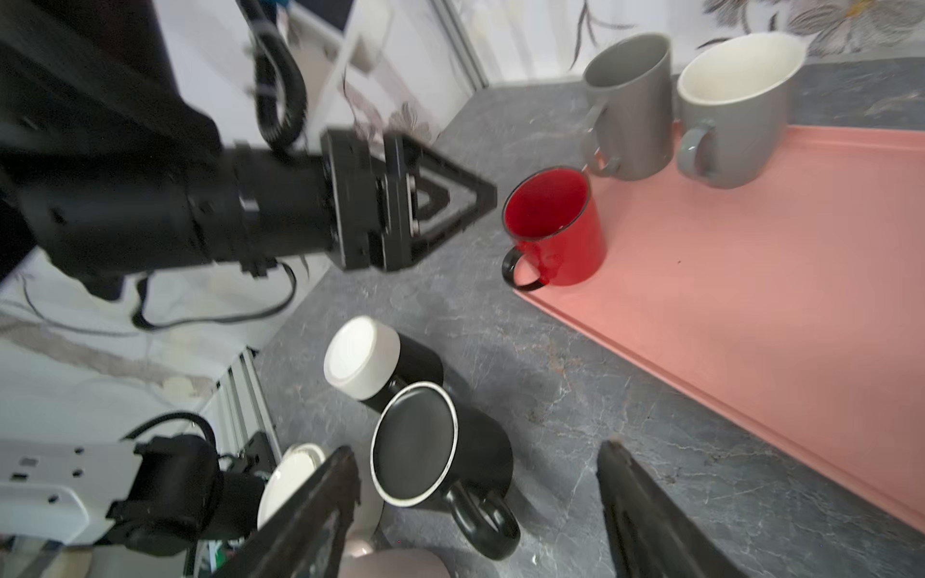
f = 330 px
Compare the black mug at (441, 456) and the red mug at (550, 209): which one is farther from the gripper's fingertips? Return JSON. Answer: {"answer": "red mug"}
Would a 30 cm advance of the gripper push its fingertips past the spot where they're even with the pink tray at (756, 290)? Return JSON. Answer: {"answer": true}
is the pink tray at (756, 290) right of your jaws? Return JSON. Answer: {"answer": true}
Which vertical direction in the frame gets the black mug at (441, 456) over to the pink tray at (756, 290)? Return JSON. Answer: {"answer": "up"}
